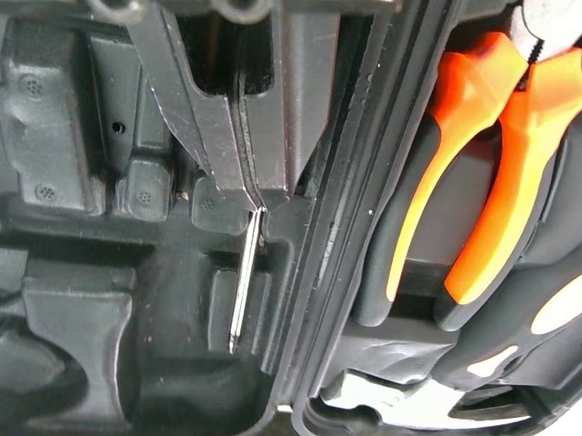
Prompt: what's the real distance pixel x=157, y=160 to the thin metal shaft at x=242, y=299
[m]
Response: Around 0.061 m, point to point.

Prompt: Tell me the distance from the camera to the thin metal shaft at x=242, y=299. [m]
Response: That's 0.134 m.

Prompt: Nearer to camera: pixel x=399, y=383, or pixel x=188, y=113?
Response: Closer: pixel x=188, y=113

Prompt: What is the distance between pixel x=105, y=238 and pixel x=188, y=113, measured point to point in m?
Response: Approximately 0.082 m.

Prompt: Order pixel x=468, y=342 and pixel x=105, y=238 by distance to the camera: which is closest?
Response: Pixel x=105, y=238.

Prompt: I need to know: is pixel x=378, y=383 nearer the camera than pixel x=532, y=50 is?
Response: No

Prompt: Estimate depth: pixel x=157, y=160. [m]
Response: Around 0.101 m.

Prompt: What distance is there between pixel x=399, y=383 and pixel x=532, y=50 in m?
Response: About 0.142 m, straight-line.

